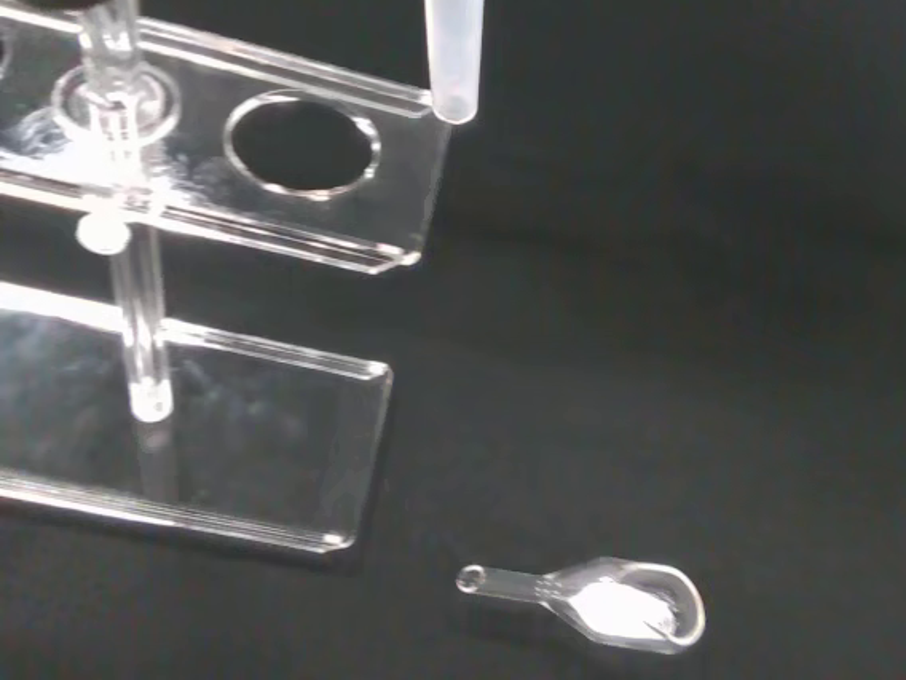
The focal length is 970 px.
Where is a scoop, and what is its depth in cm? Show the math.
Pixel: (621, 604)
Edge pixels: (456, 577), (705, 616)
Size in pixels = √((705 − 456)² + (616 − 577)²) = 252 px
Actual size ≈ 10.9 cm
Depth = focal length × actual size / size in pixels = 970 × 10.9 / 252 = 42.0 cm
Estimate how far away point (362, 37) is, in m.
0.627
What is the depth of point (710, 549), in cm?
45.9
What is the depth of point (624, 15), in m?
0.702
